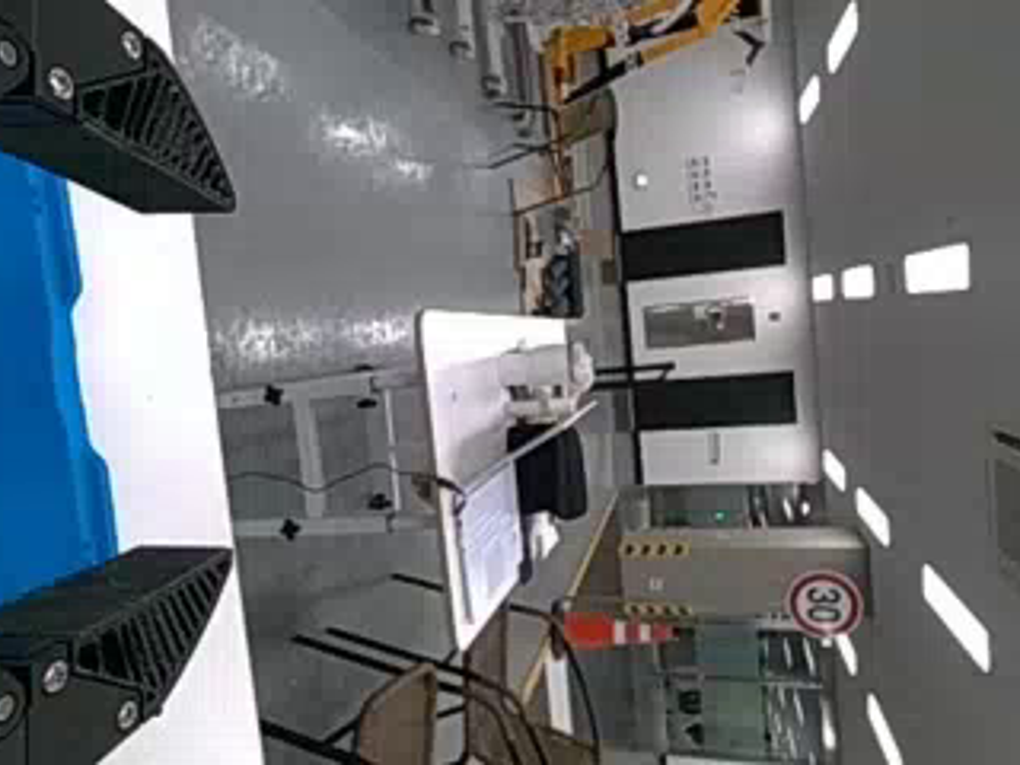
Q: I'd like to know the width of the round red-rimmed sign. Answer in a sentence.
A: I'd say 0.47 metres.
